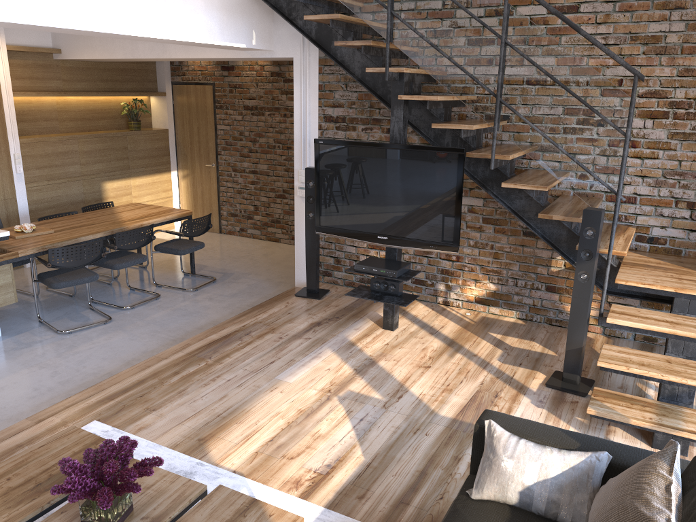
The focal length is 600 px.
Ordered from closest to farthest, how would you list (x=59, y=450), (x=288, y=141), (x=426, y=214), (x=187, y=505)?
(x=187, y=505) → (x=59, y=450) → (x=426, y=214) → (x=288, y=141)

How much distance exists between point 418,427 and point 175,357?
6.17 ft

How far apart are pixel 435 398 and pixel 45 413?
2463 mm

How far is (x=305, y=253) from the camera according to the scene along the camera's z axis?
5.62 metres

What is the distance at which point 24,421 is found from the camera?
369 centimetres

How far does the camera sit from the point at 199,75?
838 cm

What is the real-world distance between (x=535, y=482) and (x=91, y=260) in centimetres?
437

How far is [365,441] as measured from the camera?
11.1ft

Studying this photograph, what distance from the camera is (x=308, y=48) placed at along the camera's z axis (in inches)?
218

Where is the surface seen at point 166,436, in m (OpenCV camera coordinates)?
(-1.02, 0.93, 3.38)

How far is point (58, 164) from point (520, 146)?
18.7 ft

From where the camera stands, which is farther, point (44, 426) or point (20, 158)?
point (20, 158)

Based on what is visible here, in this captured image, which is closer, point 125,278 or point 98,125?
point 125,278

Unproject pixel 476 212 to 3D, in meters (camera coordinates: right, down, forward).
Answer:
(1.10, -0.50, 5.17)

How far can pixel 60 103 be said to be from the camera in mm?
7503

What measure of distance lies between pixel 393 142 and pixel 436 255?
1327 millimetres

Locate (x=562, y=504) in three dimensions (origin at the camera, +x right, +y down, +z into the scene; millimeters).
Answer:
(775, 847, 2177)

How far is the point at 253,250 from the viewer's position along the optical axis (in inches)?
316

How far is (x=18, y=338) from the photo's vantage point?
5.14m

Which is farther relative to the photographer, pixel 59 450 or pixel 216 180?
pixel 216 180

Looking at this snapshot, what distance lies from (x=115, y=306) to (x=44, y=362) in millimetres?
1206

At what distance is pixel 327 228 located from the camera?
4.81 m

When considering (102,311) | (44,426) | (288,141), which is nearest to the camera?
(44,426)
